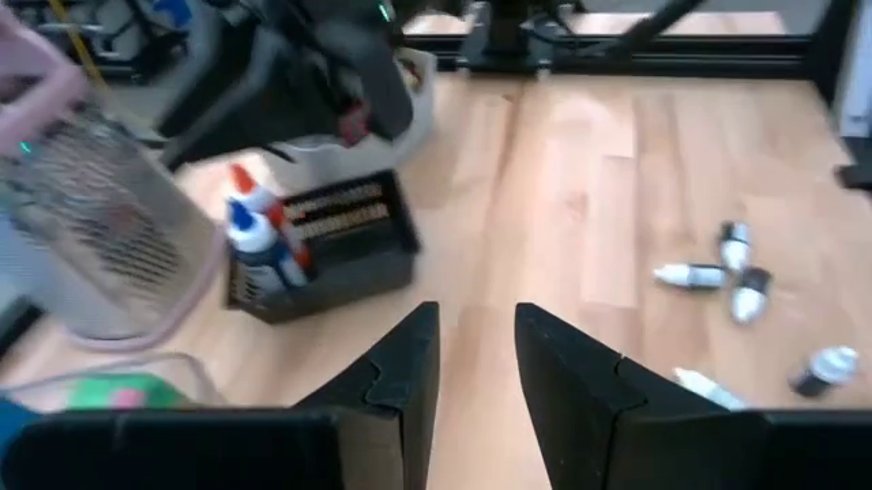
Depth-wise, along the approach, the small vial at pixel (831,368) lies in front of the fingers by 131 mm.
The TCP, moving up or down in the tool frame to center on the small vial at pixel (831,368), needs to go 105 mm down.
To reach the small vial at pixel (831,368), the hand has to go right.
